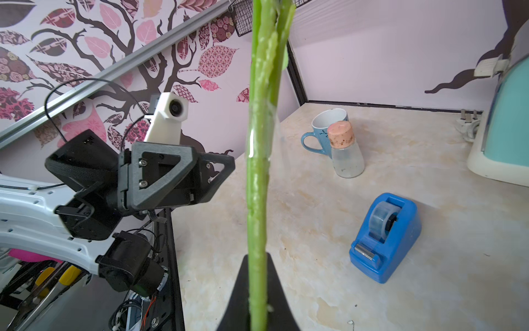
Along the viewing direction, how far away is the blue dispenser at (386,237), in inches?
That's 10.7 inches.
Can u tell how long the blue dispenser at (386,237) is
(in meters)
Probably 0.122 meters.
